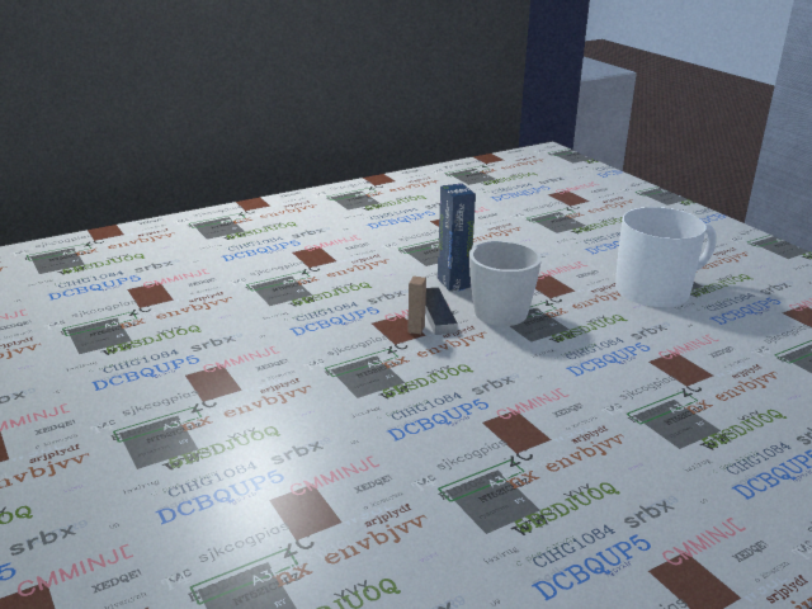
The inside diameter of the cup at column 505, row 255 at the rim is 6.7 cm.
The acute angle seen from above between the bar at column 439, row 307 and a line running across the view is 78 degrees.
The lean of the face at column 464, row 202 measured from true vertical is 1 degree.
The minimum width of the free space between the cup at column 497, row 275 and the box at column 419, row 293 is 5.1 cm.
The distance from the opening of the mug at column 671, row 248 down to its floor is 7.8 cm.
